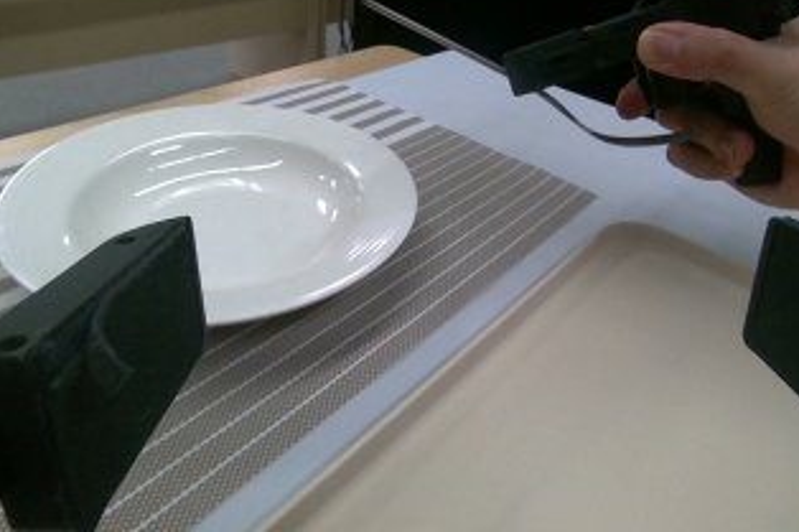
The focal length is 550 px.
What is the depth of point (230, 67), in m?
2.460
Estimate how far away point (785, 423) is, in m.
0.246
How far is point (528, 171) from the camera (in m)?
0.425
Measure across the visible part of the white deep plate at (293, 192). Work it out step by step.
Real span: about 20.5 cm
Edges: (5, 188), (406, 235)
Span in pixels = sqrt((406 - 5)^2 + (235 - 188)^2) = 404 px
